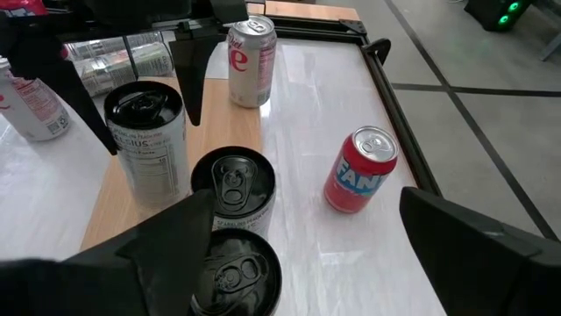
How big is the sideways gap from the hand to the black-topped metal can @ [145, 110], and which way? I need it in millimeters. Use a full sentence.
The arm's lateral step to align the jaws with the black-topped metal can @ [145, 110] is 110mm left.
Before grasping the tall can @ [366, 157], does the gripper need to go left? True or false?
False.
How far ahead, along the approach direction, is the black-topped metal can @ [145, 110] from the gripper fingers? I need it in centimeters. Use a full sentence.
Along where the gripper points, the separation between its tips and the black-topped metal can @ [145, 110] is 11.1cm.
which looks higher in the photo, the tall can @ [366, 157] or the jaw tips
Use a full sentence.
In the photo, the tall can @ [366, 157] appears higher than the jaw tips.
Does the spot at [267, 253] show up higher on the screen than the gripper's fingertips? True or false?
False.
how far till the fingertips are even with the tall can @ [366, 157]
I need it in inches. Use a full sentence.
In the pointing direction, the distance still to close between the jaws and the tall can @ [366, 157] is 7.8in.
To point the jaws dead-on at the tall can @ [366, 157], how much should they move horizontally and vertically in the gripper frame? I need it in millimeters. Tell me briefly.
Move the gripper 85mm right and 54mm down.
